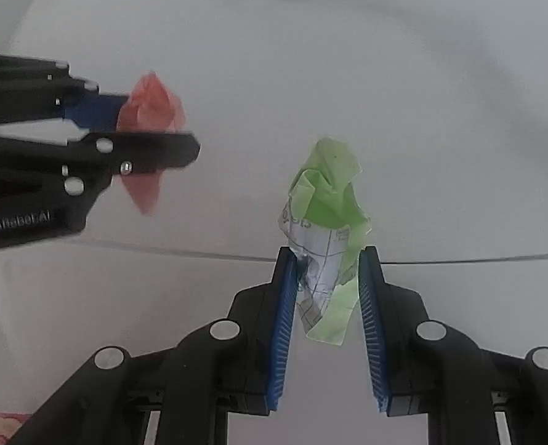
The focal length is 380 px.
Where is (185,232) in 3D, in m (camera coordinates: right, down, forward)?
(-0.060, 0.008, 0.251)

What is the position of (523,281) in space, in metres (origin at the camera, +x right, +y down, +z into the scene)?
(0.131, 0.037, 0.170)

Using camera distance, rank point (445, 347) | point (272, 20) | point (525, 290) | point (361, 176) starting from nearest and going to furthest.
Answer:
point (445, 347), point (525, 290), point (361, 176), point (272, 20)

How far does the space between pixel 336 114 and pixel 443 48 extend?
0.085 m

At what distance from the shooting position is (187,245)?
0.249 meters

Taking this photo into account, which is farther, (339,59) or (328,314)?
(339,59)

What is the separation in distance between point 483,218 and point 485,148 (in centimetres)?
4.1

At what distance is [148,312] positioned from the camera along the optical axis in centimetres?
24.9

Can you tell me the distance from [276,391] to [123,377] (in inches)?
1.37

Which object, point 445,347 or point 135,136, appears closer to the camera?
point 445,347

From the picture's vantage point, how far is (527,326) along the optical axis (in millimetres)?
165

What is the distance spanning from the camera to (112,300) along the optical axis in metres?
0.263

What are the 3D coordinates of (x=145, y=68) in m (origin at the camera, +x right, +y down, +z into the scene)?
(-0.117, -0.129, 0.299)

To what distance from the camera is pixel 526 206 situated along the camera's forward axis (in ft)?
0.576

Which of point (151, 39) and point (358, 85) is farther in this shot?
point (151, 39)

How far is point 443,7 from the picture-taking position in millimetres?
212

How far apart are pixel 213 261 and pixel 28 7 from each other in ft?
1.866

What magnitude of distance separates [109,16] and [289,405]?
39.9cm

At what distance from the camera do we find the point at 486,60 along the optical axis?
0.197m

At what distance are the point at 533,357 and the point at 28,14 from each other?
69.0 centimetres

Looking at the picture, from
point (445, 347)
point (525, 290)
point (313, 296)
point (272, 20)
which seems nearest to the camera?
point (445, 347)

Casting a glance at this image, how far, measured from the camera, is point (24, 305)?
308 mm

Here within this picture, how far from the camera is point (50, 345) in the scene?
28.3 centimetres
